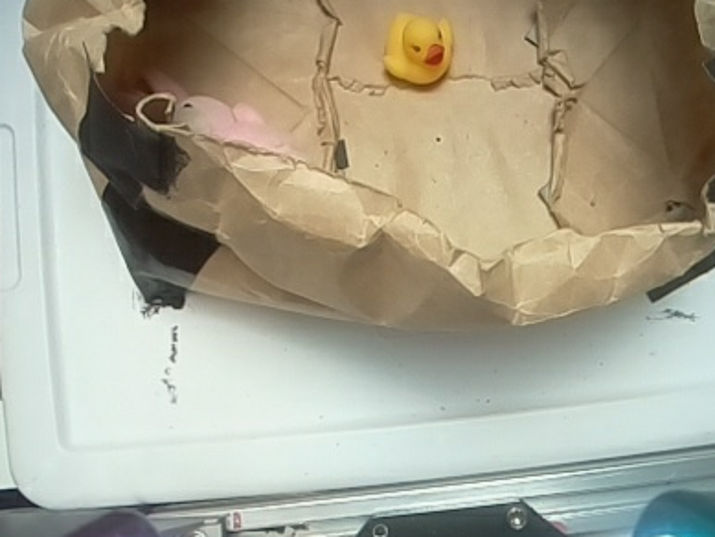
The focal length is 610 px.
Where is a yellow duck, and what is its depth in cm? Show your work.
Position in the image: (419, 48)
Edge pixels: (386, 44), (451, 56)
Size in the image = sqrt((451 - 386)^2 + (56 - 44)^2) = 66 px
True size ≈ 3.2 cm
Distance = focal length * true size / size in the image = 610 * 3.2 / 66 = 29.6 cm
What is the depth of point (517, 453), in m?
0.293
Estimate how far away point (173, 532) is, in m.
0.294
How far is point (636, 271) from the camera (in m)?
0.187
